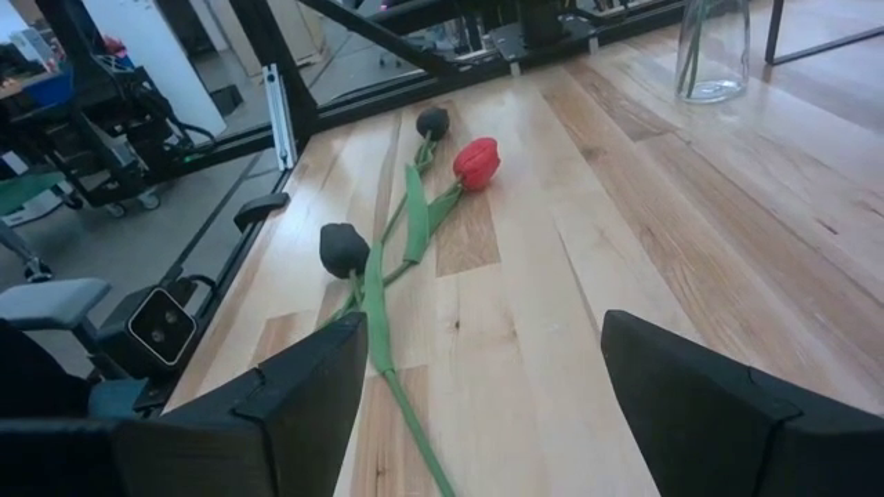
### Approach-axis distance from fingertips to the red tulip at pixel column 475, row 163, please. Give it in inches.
~11.1 in

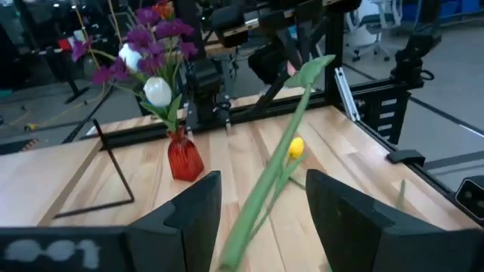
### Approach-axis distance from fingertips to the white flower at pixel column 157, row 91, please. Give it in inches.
~10.2 in

